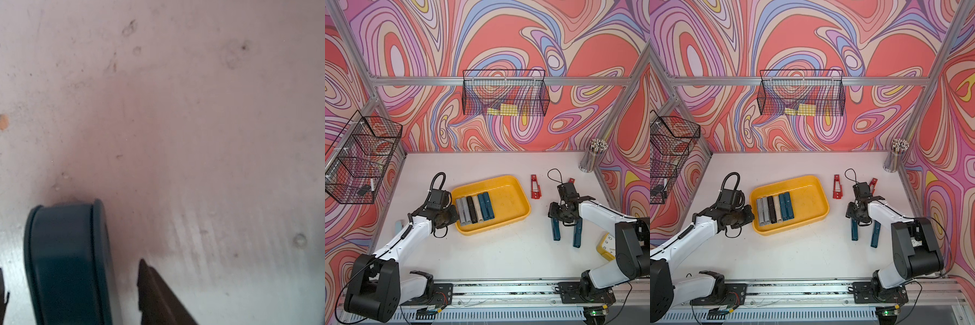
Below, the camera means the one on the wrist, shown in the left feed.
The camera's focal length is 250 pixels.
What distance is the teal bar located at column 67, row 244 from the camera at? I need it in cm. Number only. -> 7.8
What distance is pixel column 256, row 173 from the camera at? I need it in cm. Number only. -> 11.2
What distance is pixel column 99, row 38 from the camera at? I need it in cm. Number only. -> 9.1
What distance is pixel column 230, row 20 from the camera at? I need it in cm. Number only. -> 9.8
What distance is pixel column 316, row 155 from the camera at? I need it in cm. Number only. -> 11.4
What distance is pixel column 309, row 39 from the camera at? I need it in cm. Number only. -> 10.4
